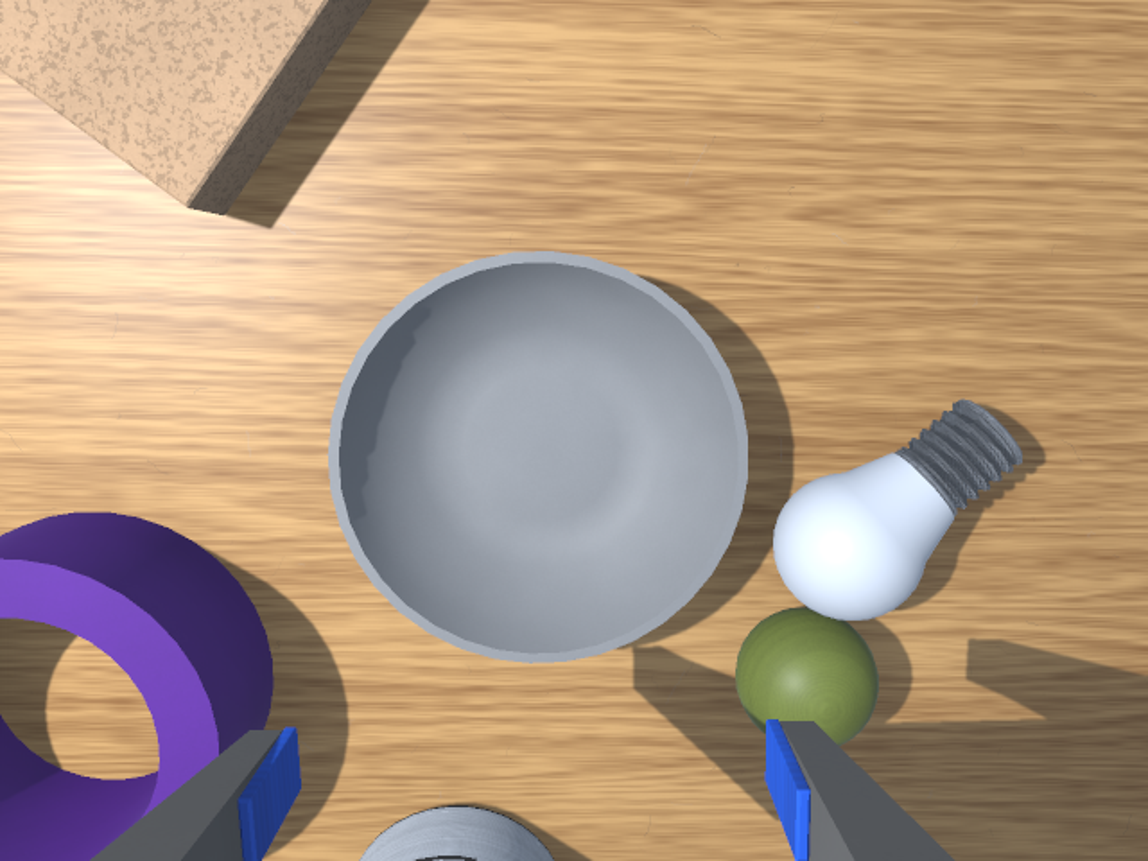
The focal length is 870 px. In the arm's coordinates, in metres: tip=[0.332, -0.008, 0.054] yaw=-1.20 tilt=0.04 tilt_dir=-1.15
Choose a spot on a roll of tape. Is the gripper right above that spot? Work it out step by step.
Roll of tape: at (162, 644)
Where the gripper would land: (538, 546)
Offset right in the image ≈ -0.101 m
Offset up in the image ≈ -0.011 m
Image right, in the arm's axes = (cos(yaw), sin(yaw)) = (cos(-1.20), sin(-1.20)) = (0.362, -0.932)
Image up, in the arm's axes = (-sin(yaw), cos(yaw)) = (0.932, 0.362)
Move = offset right × image right + offset up × image up = -0.101 × (0.362, -0.932) + (-0.011) × (0.932, 0.362) = (-0.047, 0.090) m
Target = tip + move = (0.332, -0.008) + (-0.047, 0.090) = (0.285, 0.082) m
Distance to move = √((-0.047)² + 0.090²) = 0.102 m
Lined up (within 0.02 m)? 0.102 ≥ 0.02, so no
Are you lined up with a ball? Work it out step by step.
Ball: at (808, 673)
Where the gripper would land: (538, 546)
Offset right in the image ≈ 0.076 m
Offset up in the image ≈ -0.030 m
Image right, in the arm's axes = (cos(yaw), sin(yaw)) = (cos(-1.20), sin(-1.20)) = (0.362, -0.932)
Image up, in the arm's axes = (-sin(yaw), cos(yaw)) = (0.932, 0.362)
Move = offset right × image right + offset up × image up = 0.076 × (0.362, -0.932) + (-0.030) × (0.932, 0.362) = (0.000, -0.082) m
Target = tip + move = (0.332, -0.008) + (0.000, -0.082) = (0.332, -0.090) m
Distance to move = √(0.000² + (-0.082)²) = 0.082 m
Lined up (within 0.02 m)? 0.082 ≥ 0.02, so no
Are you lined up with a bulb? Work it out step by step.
Bulb: at (887, 515)
Where the gripper would land: (538, 546)
Offset right in the image ≈ 0.098 m
Offset up in the image ≈ 0.015 m
Image right, in the arm's axes = (cos(yaw), sin(yaw)) = (cos(-1.20), sin(-1.20)) = (0.362, -0.932)
Image up, in the arm's axes = (-sin(yaw), cos(yaw)) = (0.932, 0.362)
Move = offset right × image right + offset up × image up = 0.098 × (0.362, -0.932) + 0.015 × (0.932, 0.362) = (0.049, -0.086) m
Target = tip + move = (0.332, -0.008) + (0.049, -0.086) = (0.381, -0.094) m
Distance to move = √(0.049² + (-0.086)²) = 0.099 m
Lined up (within 0.02 m)? 0.099 ≥ 0.02, so no
